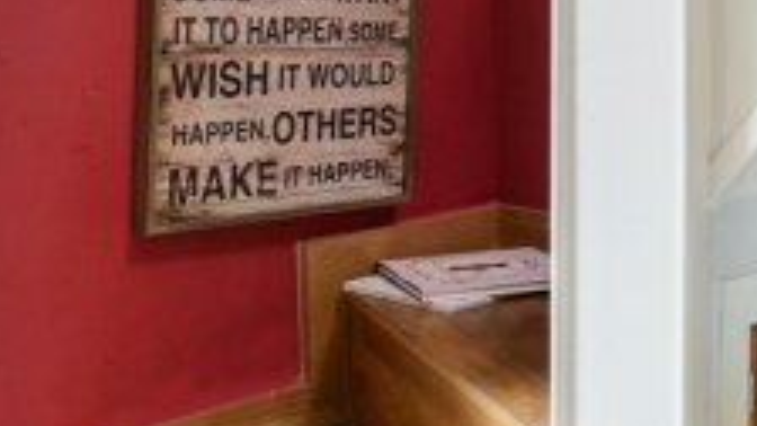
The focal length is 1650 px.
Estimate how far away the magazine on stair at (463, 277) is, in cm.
257.2
